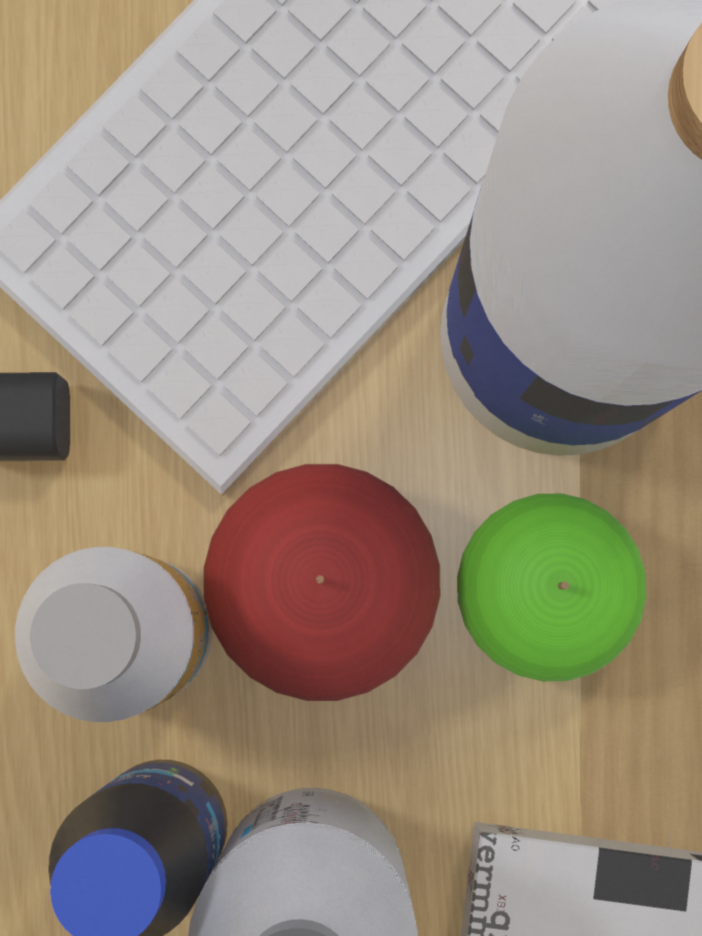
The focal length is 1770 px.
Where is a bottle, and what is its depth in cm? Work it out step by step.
Position in the image: (111, 633)
Opposite edges: (90, 549), (133, 715)
Apparent size = √((133 - 90)² + (715 - 549)²) = 171 px
Actual size ≈ 5.2 cm
Distance = focal length · actual size / apparent size = 1770 · 5.2 / 171 = 53.8 cm
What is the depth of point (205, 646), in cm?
60.6
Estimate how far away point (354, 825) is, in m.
0.543
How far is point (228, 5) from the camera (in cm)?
63.2
